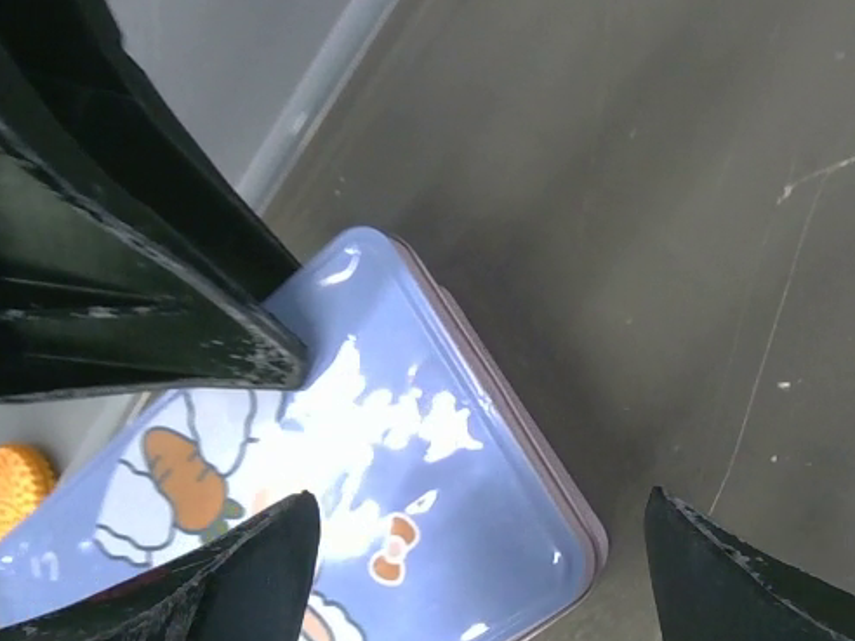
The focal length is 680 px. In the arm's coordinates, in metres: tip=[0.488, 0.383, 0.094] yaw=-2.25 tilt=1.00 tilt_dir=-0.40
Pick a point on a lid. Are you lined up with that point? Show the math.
Lid: at (461, 541)
Spot straight below the gripper: (508, 504)
Offset right in the picture ≈ -0.012 m
Offset up in the picture ≈ -0.010 m
Picture right, in the arm's axes = (cos(yaw), sin(yaw)) = (cos(-2.25), sin(-2.25)) = (-0.628, -0.778)
Picture up, in the arm's axes = (-sin(yaw), cos(yaw)) = (0.778, -0.628)
Move = offset right · picture right + offset up · picture up = -0.012 · (-0.628, -0.778) + (-0.010) · (0.778, -0.628) = (0.000, 0.016) m
New position = tip + move = (0.488, 0.383) + (0.000, 0.016) = (0.488, 0.399) m
Distance to move = √(0.000² + 0.016²) = 0.016 m
Lined up (within 0.02 m)? 0.016 < 0.02, so yes
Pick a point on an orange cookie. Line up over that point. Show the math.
Orange cookie: at (14, 478)
Spot straight below the gripper: (508, 504)
Offset right in the picture ≈ -0.258 m
Offset up in the picture ≈ 0.000 m
Picture right, in the arm's axes = (cos(yaw), sin(yaw)) = (cos(-2.25), sin(-2.25)) = (-0.628, -0.778)
Picture up, in the arm's axes = (-sin(yaw), cos(yaw)) = (0.778, -0.628)
Move = offset right · picture right + offset up · picture up = -0.258 · (-0.628, -0.778) + 0.000 · (0.778, -0.628) = (0.162, 0.201) m
New position = tip + move = (0.488, 0.383) + (0.162, 0.201) = (0.650, 0.584) m
Distance to move = √(0.162² + 0.201²) = 0.258 m
Already lined up (within 0.02 m)? 0.258 ≥ 0.02, so no
